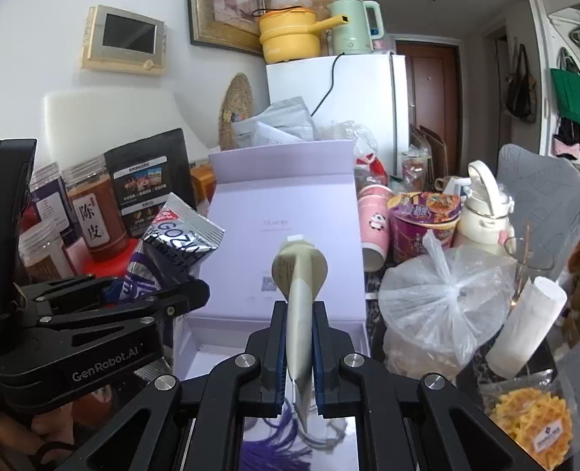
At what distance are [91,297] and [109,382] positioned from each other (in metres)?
0.091

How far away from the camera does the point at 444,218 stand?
1.145 feet

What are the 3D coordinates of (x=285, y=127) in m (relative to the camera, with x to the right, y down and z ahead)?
(-0.009, -0.220, 0.505)

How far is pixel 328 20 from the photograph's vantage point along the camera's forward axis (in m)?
0.628

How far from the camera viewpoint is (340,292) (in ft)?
0.944

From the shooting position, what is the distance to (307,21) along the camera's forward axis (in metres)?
0.697

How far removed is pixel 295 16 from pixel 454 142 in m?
3.321

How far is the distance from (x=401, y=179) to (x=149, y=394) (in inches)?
30.91

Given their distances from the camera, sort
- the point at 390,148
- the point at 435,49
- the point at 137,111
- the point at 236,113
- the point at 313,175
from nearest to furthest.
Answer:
the point at 313,175 < the point at 137,111 < the point at 236,113 < the point at 390,148 < the point at 435,49

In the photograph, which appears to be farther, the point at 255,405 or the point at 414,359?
the point at 414,359

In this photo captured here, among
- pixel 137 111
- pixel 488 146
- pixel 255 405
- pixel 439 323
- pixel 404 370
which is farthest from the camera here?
pixel 488 146

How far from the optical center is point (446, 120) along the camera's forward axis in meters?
2.919

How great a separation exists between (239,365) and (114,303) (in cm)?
12.2

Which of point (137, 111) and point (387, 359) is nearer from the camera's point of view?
point (387, 359)

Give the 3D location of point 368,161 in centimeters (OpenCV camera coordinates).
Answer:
(21.0, -20.0, 67.0)

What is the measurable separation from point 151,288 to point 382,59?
938 millimetres

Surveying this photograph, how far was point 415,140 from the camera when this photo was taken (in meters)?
0.873

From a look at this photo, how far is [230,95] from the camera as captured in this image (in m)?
0.528

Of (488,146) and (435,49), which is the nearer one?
(488,146)

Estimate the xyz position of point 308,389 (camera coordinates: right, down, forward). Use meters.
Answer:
(0.007, 0.059, 0.088)

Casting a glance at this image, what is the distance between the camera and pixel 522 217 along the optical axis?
1.494 ft

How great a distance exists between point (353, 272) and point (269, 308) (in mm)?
106

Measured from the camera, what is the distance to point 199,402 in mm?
62
